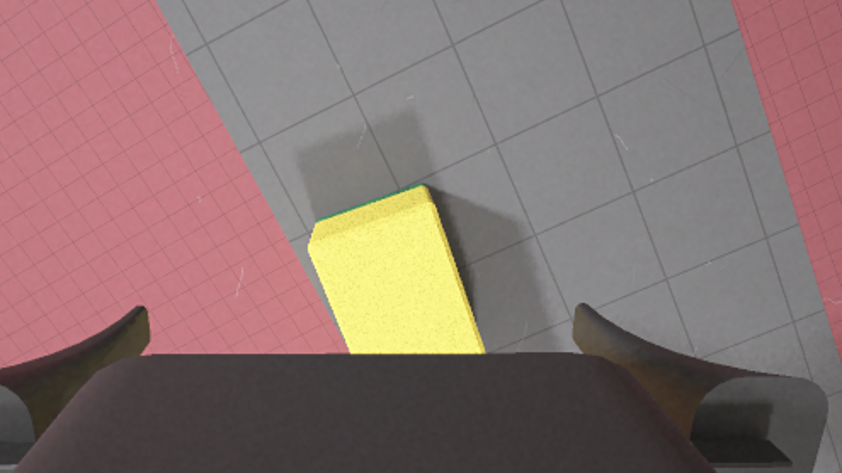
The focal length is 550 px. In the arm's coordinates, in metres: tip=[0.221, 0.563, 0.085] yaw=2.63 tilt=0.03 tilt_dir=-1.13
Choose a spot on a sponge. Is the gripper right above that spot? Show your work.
Sponge: pixel (393, 278)
Where the gripper would land: (365, 194)
Gap right in the image ≈ 0.012 m
Gap up in the image ≈ -0.027 m
Image right, in the arm's axes = (cos(yaw), sin(yaw)) = (cos(2.63), sin(2.63)) = (-0.872, 0.490)
Image up, in the arm's axes = (-sin(yaw), cos(yaw)) = (-0.490, -0.872)
Move = gap right · image right + gap up · image up = 0.012 · (-0.872, 0.490) + (-0.027) · (-0.490, -0.872) = (0.003, 0.029) m
Goal = tip + move = (0.221, 0.563) + (0.003, 0.029) = (0.224, 0.592) m
Distance to move = √(0.003² + 0.029²) = 0.029 m
Lined up (within 0.02 m)? 0.029 ≥ 0.02, so no
